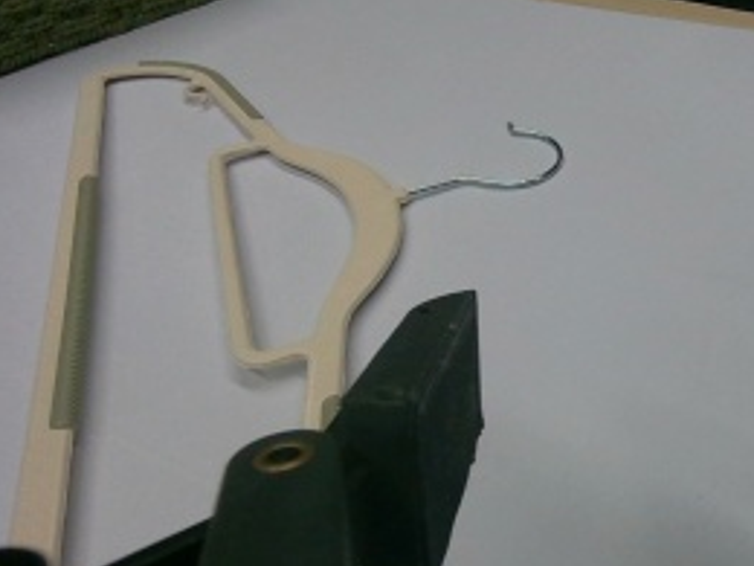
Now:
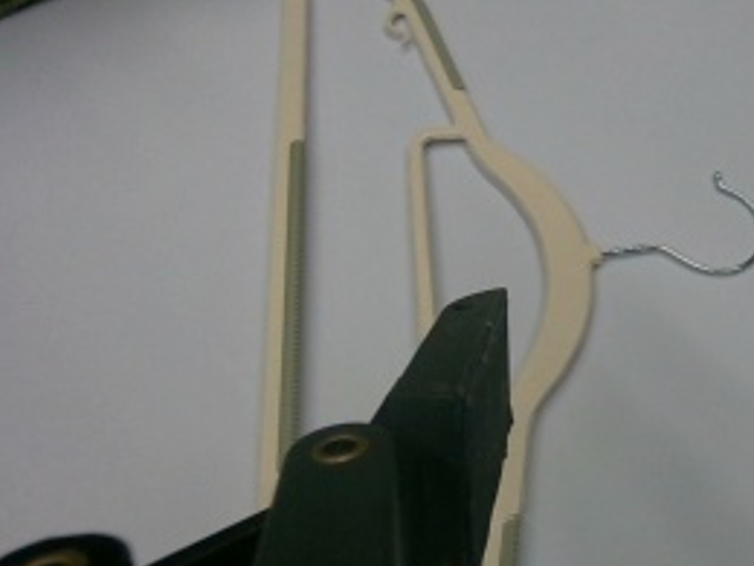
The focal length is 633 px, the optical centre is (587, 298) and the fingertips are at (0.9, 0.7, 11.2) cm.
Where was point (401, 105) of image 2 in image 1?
[201, 143]
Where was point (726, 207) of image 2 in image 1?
[523, 143]
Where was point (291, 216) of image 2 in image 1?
[81, 233]
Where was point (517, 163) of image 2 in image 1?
[318, 154]
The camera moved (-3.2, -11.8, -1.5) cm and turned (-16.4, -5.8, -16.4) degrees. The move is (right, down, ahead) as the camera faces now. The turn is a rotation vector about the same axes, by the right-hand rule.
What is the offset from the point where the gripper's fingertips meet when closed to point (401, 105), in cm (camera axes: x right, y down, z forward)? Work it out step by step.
In image 1: (201, 143)
Lens distortion: small
Corrected for the turn = (201, 143) rotated by (16.4, 5.8, 16.4) degrees = (326, -162)
Shift in y = -162 - 105 = -267 px
Pixels from centre = -162 - 298 = -460 px
Depth = (focal length * move down - pixels from centre * move ahead) / shift = (633 * (-11.8) - (-460) * (-1.5)) / (-267) = (-7469.4 - 690) / (-267) = -8159.4 / (-267) = 30.6 cm
Right of the camera = (x - centre x) * depth / focal length = (401 - 587) * 30.6 / 633 = -9.0 cm
Down from the camera = (y - centre y) * depth / focal length = (105 - 298) * 30.6 / 633 = -9.3 cm
Offset = (right, down, depth) - fingertips = (-9.0, -9.3, 30.6) - (0.9, 0.7, 11.2) = (-9.9, -10.0, 19.4) cm
Between the fingers? no
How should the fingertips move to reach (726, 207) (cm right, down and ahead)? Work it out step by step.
In image 1: (523, 143)
Lens distortion: small
Corrected for the turn = (523, 143) rotated by (16.4, 5.8, 16.4) degrees = (663, -71)
Shift in y = -71 - 207 = -278 px
Pixels from centre = -71 - 298 = -369 px
Depth = (focal length * move down - pixels from centre * move ahead) / shift = (633 * (-11.8) - (-369) * (-1.5)) / (-278) = (-7469.4 - 553.5) / (-278) = -8022.9 / (-278) = 28.9 cm
Right of the camera = (x - centre x) * depth / focal length = (726 - 587) * 28.9 / 633 = 6.3 cm
Down from the camera = (y - centre y) * depth / focal length = (207 - 298) * 28.9 / 633 = -4.2 cm
Offset = (right, down, depth) - fingertips = (6.3, -4.2, 28.9) - (0.9, 0.7, 11.2) = (5.4, -4.9, 17.7) cm
Between the fingers? no
